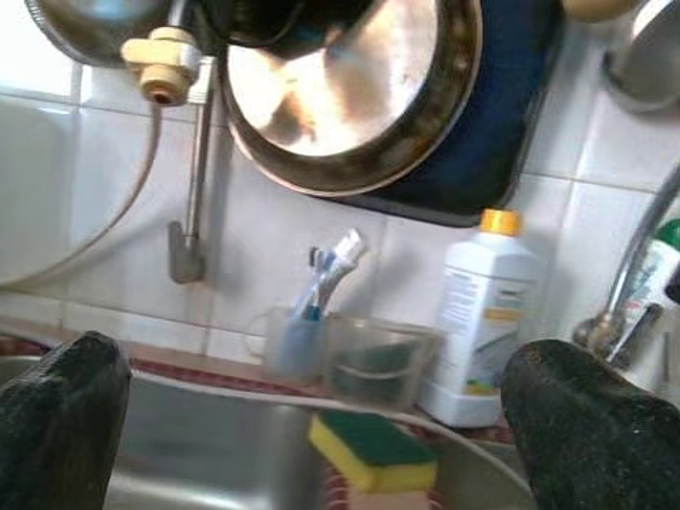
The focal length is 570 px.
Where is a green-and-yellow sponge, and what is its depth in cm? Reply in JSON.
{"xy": [376, 456], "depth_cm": 45.0}
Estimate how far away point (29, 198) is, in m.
0.708
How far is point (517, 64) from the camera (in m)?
0.566
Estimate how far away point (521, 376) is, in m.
0.095
